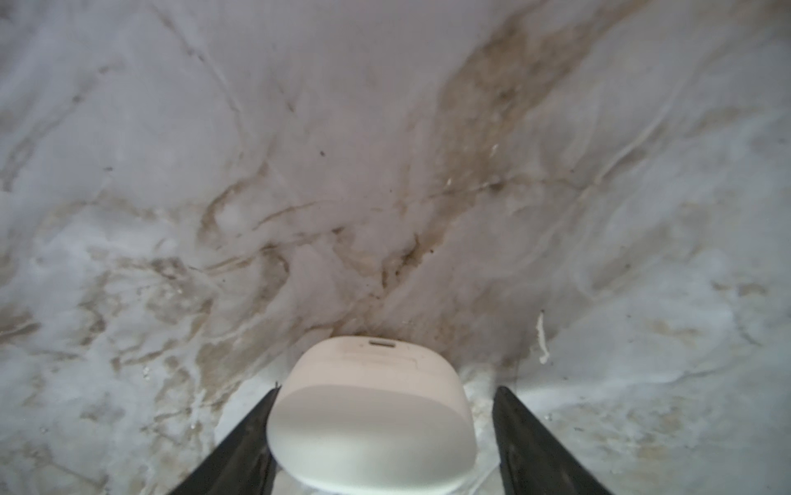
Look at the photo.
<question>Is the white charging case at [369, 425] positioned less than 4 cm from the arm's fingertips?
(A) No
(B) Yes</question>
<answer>(B)</answer>
